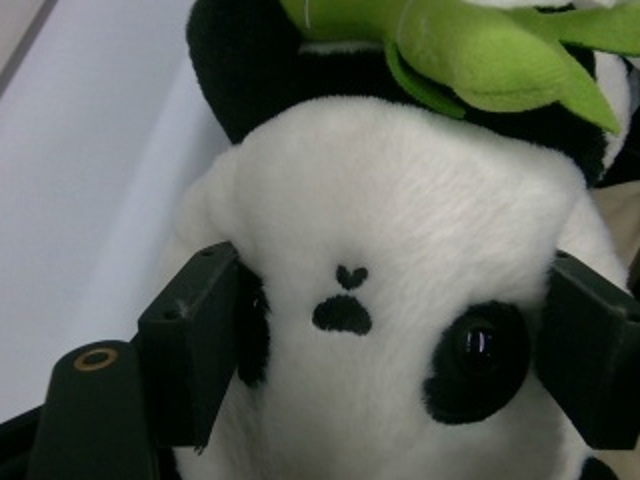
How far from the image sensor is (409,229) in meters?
0.077

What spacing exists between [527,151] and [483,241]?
21mm

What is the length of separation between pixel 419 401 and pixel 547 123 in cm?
7.1

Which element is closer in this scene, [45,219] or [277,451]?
[277,451]

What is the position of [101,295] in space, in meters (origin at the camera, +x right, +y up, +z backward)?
(-0.100, -0.025, -0.202)

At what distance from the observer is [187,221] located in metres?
0.103

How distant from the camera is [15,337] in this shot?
196 mm

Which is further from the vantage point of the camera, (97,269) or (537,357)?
(97,269)

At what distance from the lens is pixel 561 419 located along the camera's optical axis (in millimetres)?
80

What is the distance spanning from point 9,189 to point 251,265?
0.194m

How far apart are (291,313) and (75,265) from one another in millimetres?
165

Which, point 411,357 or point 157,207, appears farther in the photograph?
point 157,207

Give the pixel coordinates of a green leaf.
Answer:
(475, 51)

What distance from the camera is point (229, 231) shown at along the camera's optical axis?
0.093 meters

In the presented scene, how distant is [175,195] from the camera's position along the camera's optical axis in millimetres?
219

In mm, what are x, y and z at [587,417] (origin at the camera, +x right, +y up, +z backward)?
(43, -29, -68)

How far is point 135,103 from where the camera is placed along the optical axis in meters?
0.238

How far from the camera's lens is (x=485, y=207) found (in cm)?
7.8
